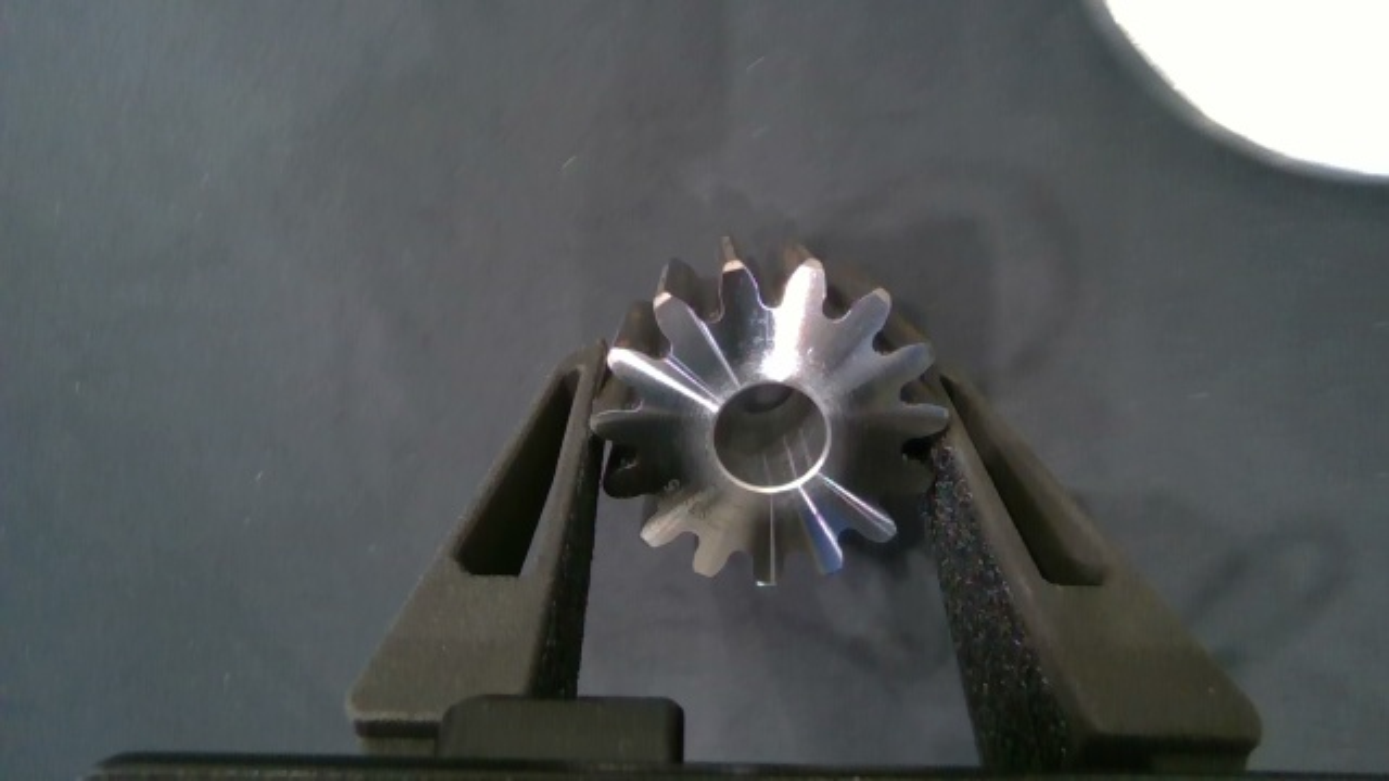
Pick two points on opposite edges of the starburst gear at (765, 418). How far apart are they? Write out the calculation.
Physical size: about 4.7 cm
Endpoints: (622, 347), (911, 491)
Size in the image = sqrt((911 - 622)^2 + (491 - 347)^2) = 323 px
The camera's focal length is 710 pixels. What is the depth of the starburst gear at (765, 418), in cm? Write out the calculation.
Depth = focal length * physical size / size in the image = 710 * 4.7 / 323 = 10.3 cm
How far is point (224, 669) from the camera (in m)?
0.189
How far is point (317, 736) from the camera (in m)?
0.187
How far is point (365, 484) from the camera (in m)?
0.175
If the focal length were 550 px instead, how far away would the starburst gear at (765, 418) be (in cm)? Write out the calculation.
Depth = focal length * physical size / size in the image = 550 * 4.7 / 323 = 8.0 cm
